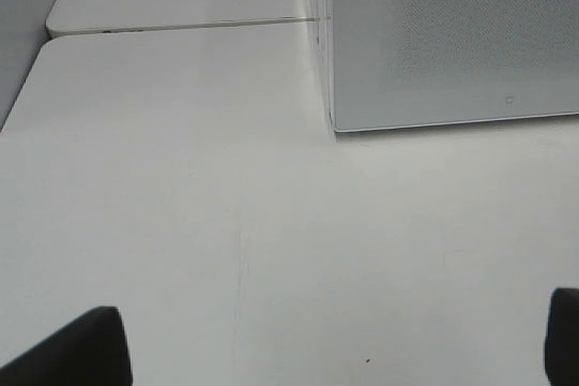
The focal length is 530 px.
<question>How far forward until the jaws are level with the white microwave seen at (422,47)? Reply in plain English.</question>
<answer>That'd be 38.4 cm.</answer>
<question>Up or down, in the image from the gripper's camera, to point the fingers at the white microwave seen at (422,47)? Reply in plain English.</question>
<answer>Up, in the camera frame.</answer>
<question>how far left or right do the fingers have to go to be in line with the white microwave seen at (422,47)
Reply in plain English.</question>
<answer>Something like 7.8 cm to the right.</answer>
